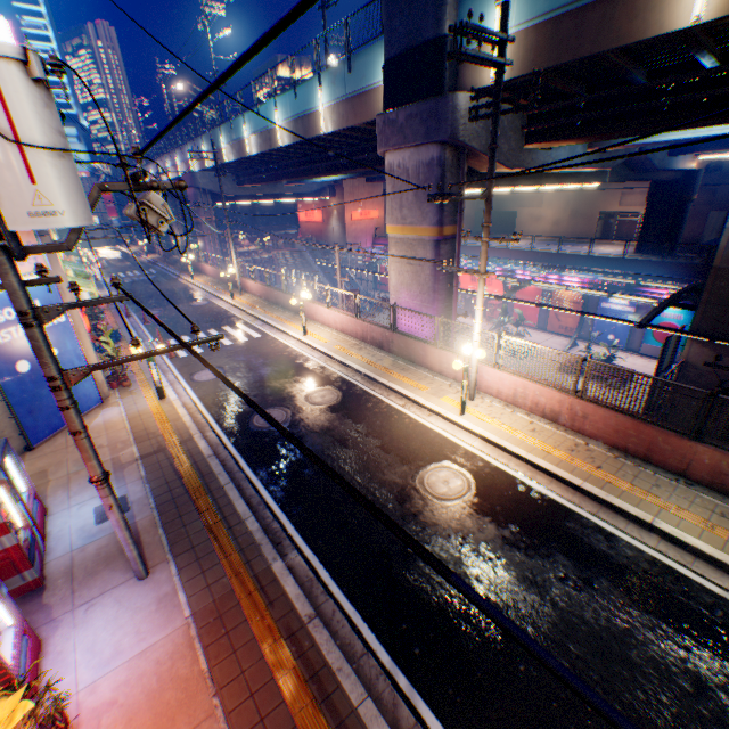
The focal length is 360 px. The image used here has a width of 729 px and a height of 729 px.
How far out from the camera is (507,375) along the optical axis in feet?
37.6

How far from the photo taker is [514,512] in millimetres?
8094

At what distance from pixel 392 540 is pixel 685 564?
17.9 feet

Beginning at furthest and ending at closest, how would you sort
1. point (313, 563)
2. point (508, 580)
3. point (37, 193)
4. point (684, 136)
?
point (684, 136) > point (313, 563) > point (508, 580) > point (37, 193)

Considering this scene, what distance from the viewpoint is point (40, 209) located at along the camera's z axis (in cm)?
381

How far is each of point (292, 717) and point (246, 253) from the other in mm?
50193

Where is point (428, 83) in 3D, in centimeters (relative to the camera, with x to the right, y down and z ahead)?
(220, -959, 1245)

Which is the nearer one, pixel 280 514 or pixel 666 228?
pixel 280 514

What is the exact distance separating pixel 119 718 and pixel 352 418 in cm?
806

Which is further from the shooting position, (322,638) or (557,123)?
(557,123)

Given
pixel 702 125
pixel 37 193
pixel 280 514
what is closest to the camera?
pixel 37 193

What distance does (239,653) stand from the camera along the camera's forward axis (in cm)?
561

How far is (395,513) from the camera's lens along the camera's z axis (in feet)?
26.9

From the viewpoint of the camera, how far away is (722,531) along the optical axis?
7.16 m

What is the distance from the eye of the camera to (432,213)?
14.0 m

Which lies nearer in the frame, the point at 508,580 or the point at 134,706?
the point at 134,706

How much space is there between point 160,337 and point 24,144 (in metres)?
17.0

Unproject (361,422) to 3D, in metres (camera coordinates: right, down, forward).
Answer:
(-0.09, 1.83, 11.61)

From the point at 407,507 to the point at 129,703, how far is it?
18.3 ft

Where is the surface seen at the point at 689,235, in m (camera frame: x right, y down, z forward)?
(35.41, -14.08, 39.69)

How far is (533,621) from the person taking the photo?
19.8ft

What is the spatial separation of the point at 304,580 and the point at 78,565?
14.7 feet

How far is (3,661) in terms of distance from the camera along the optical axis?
4.63m
